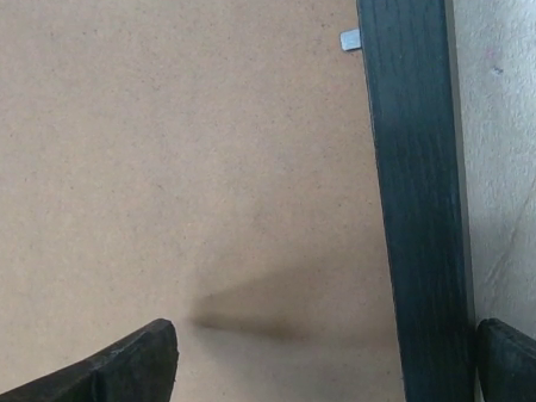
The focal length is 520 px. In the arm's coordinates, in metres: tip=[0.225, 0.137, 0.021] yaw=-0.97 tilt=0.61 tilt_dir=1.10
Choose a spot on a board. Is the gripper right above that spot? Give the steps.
Board: at (55, 161)
Spot straight below the gripper: (326, 328)
Gap right in the image ≈ -0.085 m
Gap up in the image ≈ 0.045 m
Image right, in the arm's axes = (cos(yaw), sin(yaw)) = (cos(-0.97), sin(-0.97)) = (0.565, -0.825)
Image up, in the arm's axes = (-sin(yaw), cos(yaw)) = (0.825, 0.565)
Move = gap right × image right + gap up × image up = -0.085 × (0.565, -0.825) + 0.045 × (0.825, 0.565) = (-0.011, 0.096) m
Goal = tip + move = (0.225, 0.137) + (-0.011, 0.096) = (0.214, 0.233) m
Distance to move = √((-0.011)² + 0.096²) = 0.097 m
Lined up (within 0.02 m)? 0.097 ≥ 0.02, so no
